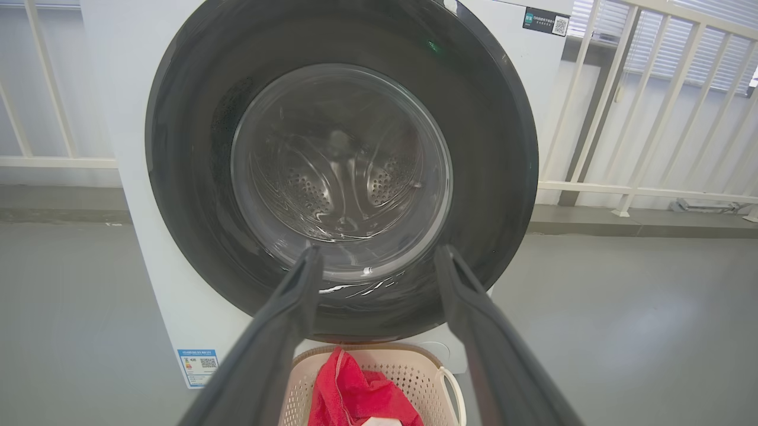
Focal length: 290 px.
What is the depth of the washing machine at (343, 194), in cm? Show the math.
Physical size ≈ 56.6 cm
Opposite edges: (125, 194), (535, 194)
Apparent size = 535 - 125 = 410 px
Distance from the camera = focal length · physical size / apparent size = 290 · 56.6 / 410 = 40.0 cm
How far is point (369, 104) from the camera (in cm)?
40.1
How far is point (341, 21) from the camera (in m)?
0.312
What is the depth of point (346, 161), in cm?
45.2
